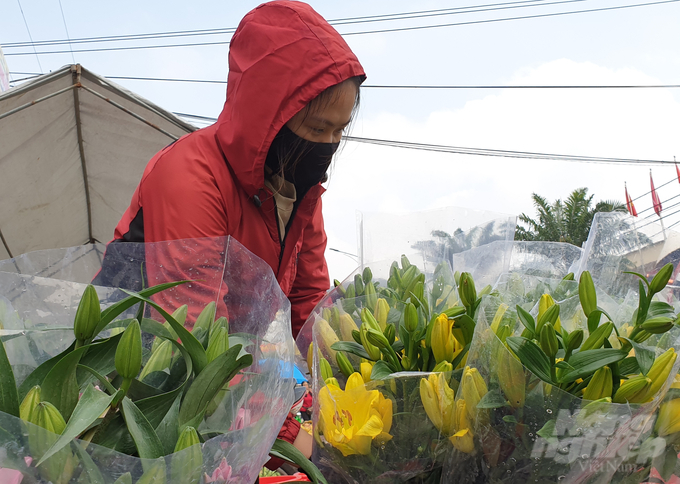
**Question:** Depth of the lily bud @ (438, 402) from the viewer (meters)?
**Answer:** Approx. 1.3 m

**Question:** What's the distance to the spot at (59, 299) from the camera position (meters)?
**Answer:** Approx. 1.3 m

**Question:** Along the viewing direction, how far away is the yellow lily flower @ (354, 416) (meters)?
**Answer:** Approx. 1.3 m

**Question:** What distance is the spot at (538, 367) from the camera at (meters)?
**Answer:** Approx. 1.2 m

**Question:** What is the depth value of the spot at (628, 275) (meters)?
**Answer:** Approx. 1.6 m

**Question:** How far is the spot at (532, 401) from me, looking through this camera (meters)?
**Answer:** Approx. 1.2 m

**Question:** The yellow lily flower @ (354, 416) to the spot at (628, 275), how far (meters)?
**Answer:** Approx. 0.7 m

